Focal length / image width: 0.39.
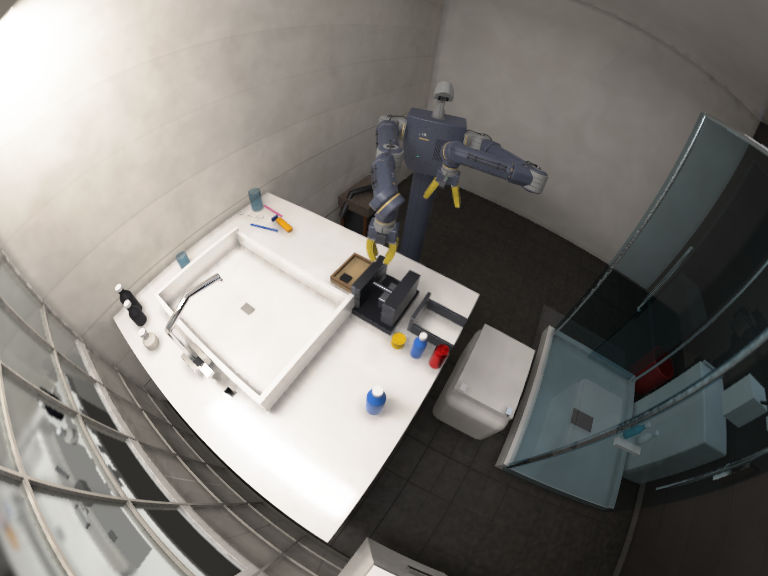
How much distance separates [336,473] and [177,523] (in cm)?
51.3

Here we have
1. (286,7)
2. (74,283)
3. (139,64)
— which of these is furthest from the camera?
(286,7)

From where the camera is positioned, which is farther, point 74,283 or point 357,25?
point 357,25

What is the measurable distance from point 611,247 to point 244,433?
3782 mm

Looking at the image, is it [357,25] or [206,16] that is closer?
[206,16]

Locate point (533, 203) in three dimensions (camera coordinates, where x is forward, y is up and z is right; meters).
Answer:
(3.034, 0.975, 1.725)

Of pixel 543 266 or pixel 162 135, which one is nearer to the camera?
pixel 162 135

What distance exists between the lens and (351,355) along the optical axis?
1060 mm

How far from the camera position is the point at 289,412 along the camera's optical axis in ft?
2.96

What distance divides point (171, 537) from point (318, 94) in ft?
7.03

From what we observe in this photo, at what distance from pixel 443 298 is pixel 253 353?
0.81 meters

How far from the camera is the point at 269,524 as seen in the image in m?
1.01

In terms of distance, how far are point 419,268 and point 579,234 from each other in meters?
2.68

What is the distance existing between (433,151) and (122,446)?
1.77 meters

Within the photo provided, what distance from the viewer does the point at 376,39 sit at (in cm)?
164.0

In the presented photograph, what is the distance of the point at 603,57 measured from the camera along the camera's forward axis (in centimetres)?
156.1

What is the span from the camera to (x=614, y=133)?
198.3 cm

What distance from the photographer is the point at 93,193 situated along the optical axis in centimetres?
71.5

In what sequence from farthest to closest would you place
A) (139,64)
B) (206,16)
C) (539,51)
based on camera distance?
(539,51) → (206,16) → (139,64)

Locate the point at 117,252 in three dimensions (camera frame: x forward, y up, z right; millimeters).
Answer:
(930, 157, -1176)

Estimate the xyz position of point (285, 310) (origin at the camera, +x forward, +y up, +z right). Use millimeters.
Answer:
(1144, -90, -395)

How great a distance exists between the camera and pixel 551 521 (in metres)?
1.27

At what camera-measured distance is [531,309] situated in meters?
2.34
